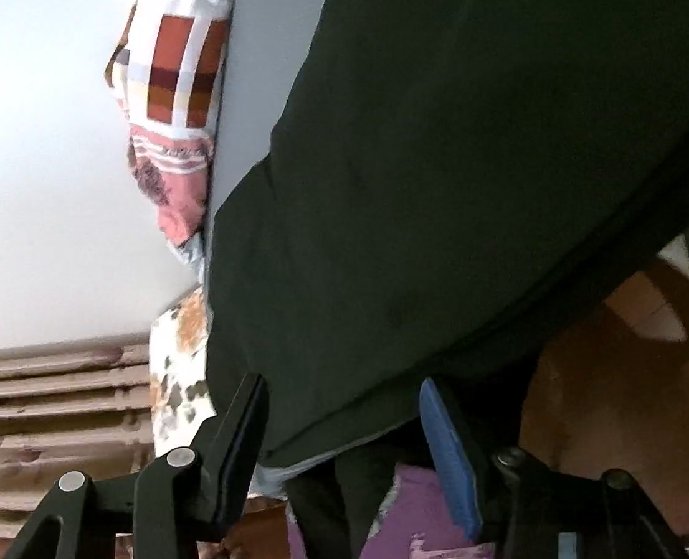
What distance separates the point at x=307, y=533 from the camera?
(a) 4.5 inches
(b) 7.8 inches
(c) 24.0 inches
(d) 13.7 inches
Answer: d
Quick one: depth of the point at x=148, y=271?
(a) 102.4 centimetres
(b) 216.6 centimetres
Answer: a
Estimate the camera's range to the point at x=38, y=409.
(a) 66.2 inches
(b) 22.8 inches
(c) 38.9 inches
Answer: c
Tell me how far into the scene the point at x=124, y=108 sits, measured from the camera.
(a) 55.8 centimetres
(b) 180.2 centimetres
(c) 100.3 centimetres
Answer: a
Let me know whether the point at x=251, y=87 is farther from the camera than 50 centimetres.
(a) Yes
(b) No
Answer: b
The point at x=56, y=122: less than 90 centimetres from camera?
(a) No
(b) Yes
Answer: b
